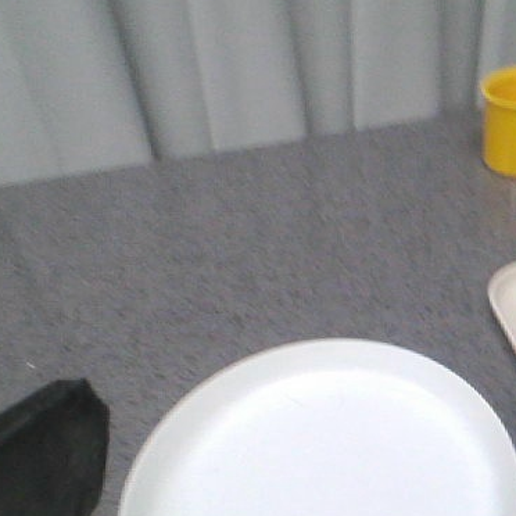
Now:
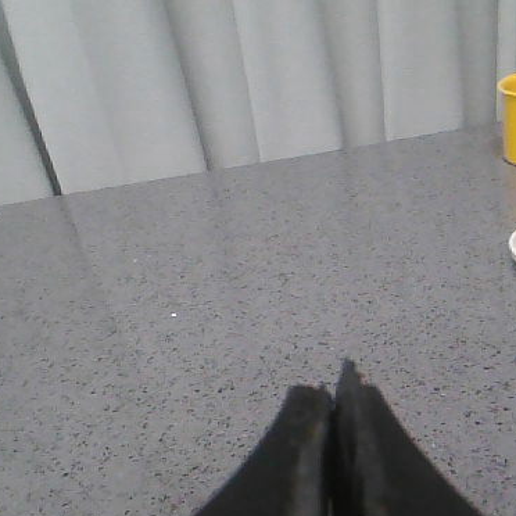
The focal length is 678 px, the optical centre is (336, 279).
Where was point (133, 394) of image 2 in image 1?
hidden
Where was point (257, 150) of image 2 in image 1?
[210, 138]
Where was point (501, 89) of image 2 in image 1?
[485, 89]
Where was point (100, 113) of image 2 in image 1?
[28, 97]
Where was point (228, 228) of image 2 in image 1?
[176, 245]
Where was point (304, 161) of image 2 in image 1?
[263, 153]
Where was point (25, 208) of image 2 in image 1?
out of view
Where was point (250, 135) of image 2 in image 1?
[202, 121]
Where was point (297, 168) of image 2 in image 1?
[255, 162]
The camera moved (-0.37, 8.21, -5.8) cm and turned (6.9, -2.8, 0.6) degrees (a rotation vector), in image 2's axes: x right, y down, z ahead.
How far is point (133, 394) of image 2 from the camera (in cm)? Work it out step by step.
In image 1: hidden, so can't triangulate
Depth by eye ≈ 39.9 cm
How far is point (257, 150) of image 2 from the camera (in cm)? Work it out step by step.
In image 1: (210, 138)
Lens distortion: small
Without the rotation = (210, 138) rotated by (-6.9, 2.8, -0.6) degrees = (245, 223)
Disparity in y = 223 - 150 = 73 px
Pixels from centre = 223 - 279 = -56 px
Depth = (focal length * move down - pixels from centre * move ahead) / disparity = (678 * 8.21 - (-56) * (-5.8)) / 73 = (5566.38 - 324.8) / 73 = 5241.58 / 73 = 71.8 cm
